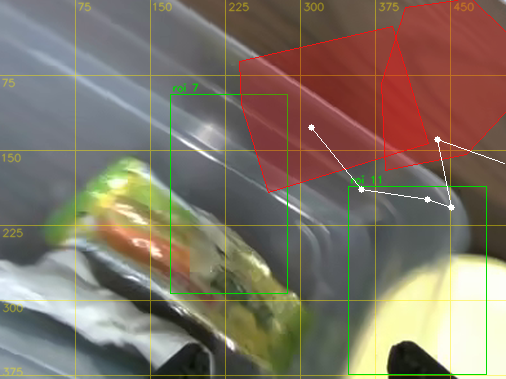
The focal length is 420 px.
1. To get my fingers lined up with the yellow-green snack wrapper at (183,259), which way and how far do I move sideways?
left 6 cm
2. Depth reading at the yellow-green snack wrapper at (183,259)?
22 cm
